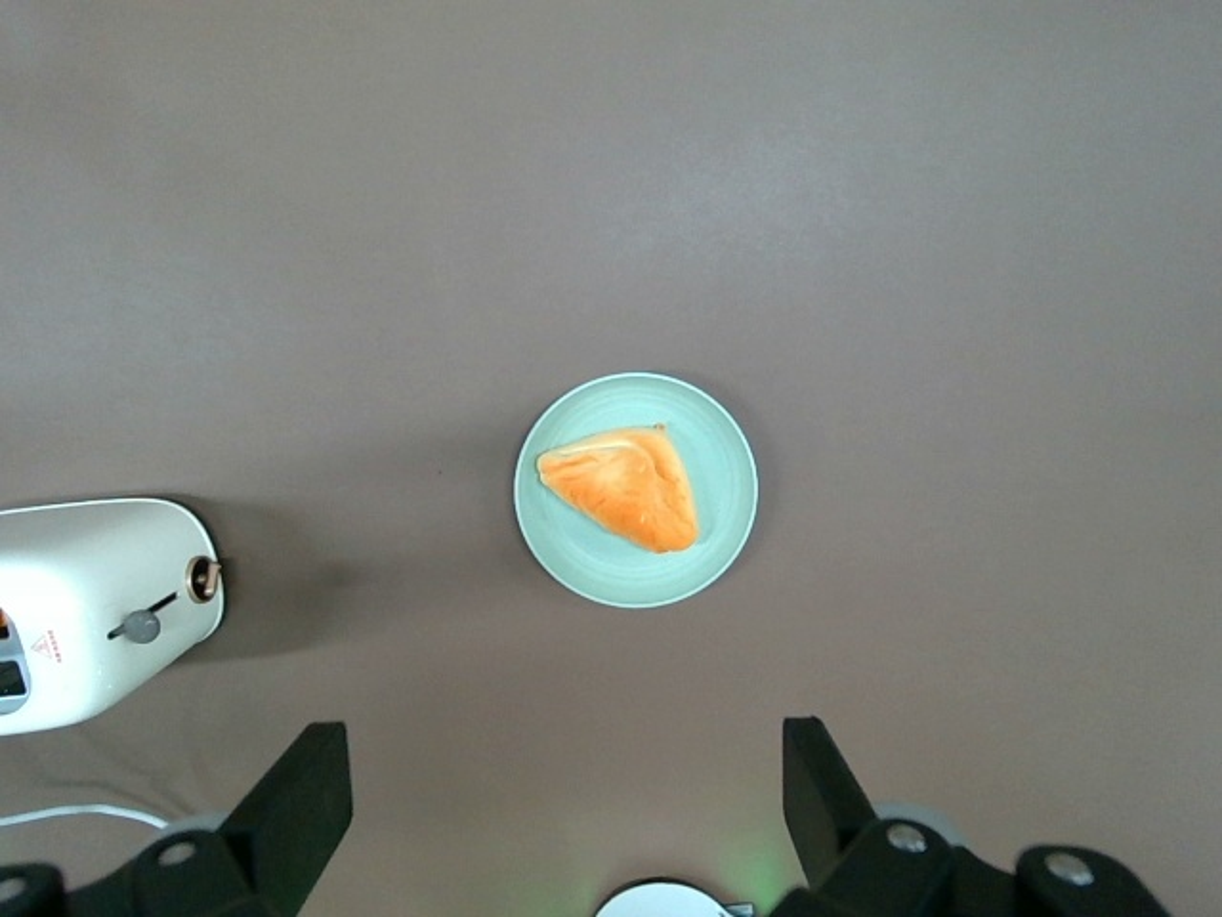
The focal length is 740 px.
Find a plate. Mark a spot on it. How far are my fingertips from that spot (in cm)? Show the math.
Where the fingertips would meet: at (573, 713), depth: about 15.5 cm
Plate: at (604, 568), depth: about 62.8 cm
Ahead = object depth - fingertip depth = 62.8 - 15.5 = 47.3 cm
Right of the fingertips: about -0.3 cm
Down from the fingertips: about 3.9 cm
Total distance = sqrt(ahead^2 + right^2 + down^2) = sqrt(47.3^2 + (-0.3)^2 + 3.9^2) = 47.5 cm
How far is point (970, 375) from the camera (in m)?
0.604
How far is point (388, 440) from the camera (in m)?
0.622
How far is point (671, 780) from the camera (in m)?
0.683
